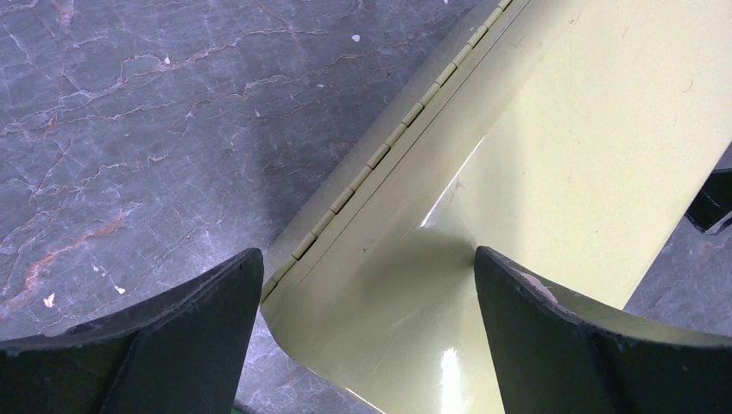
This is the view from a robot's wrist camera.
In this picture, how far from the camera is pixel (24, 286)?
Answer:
27.7 cm.
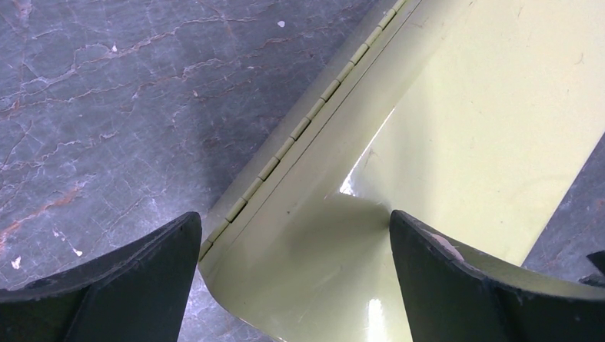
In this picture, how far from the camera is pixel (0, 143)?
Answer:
27.6 cm.
